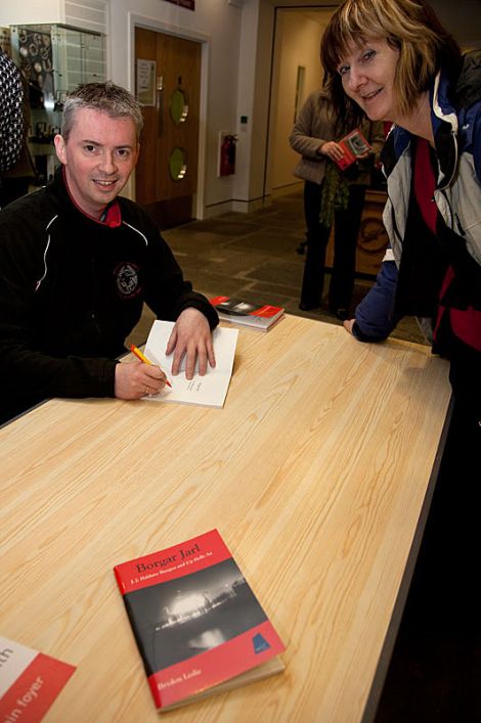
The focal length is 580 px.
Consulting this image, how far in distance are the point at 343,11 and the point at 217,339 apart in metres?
0.82

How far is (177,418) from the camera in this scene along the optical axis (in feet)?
4.11

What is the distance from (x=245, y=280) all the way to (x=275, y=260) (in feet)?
2.73

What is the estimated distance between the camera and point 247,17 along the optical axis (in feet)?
23.5

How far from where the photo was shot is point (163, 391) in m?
1.35

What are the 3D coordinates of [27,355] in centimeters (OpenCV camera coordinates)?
(-48, -1, 133)

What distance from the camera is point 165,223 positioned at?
6645 millimetres

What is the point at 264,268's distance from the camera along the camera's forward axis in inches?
207

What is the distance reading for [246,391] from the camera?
1396mm

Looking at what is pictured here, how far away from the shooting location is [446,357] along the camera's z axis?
161 centimetres

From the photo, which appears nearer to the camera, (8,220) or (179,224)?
(8,220)

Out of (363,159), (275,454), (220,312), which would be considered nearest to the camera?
(275,454)

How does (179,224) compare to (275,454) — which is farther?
(179,224)

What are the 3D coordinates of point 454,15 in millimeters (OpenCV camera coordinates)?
(2475, -3994, 6746)

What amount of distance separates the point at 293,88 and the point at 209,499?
9.49 m

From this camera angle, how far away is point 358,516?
39.0 inches

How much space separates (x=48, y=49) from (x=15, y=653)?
15.3 feet

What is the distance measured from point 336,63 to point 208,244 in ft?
15.4

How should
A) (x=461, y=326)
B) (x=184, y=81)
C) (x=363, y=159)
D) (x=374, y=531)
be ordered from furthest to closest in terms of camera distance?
(x=184, y=81) → (x=363, y=159) → (x=461, y=326) → (x=374, y=531)

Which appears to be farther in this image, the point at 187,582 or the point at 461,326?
the point at 461,326

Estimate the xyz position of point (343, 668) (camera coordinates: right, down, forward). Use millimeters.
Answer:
(127, 378, 720)

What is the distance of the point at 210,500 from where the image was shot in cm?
100

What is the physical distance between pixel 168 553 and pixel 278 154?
9125 millimetres
